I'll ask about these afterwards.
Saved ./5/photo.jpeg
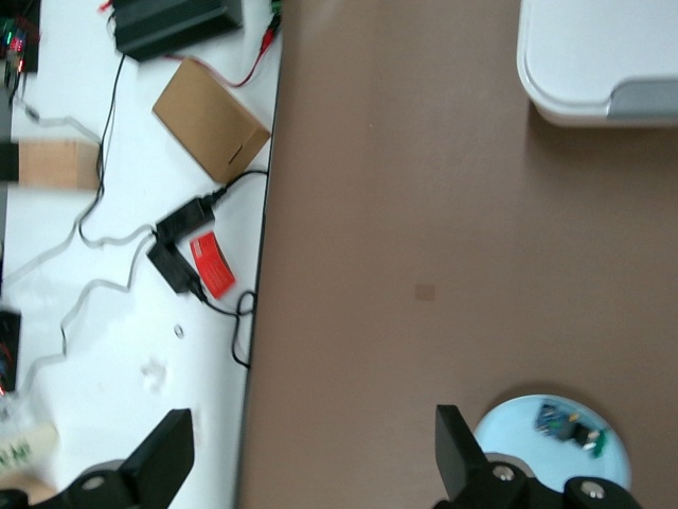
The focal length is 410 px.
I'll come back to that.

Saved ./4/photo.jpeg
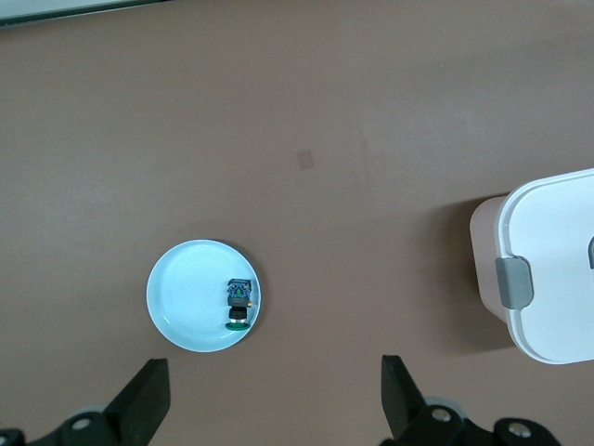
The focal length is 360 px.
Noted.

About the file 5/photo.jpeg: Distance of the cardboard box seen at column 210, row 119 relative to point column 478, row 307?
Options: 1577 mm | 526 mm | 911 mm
526 mm
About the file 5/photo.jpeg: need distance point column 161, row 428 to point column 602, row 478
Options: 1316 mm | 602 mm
602 mm
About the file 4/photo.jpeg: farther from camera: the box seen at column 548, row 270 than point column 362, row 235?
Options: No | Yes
No
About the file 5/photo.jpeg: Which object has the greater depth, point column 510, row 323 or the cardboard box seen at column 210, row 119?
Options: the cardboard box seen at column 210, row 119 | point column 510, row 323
the cardboard box seen at column 210, row 119
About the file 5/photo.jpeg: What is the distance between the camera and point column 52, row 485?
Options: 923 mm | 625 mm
923 mm
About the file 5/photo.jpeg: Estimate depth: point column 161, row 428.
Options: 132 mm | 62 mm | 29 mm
132 mm
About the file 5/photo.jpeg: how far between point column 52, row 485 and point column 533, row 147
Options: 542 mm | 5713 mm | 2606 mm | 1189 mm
1189 mm
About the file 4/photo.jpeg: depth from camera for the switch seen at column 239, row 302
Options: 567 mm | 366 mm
567 mm
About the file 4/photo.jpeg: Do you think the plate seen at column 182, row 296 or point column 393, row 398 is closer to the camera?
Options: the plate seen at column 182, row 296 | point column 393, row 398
point column 393, row 398
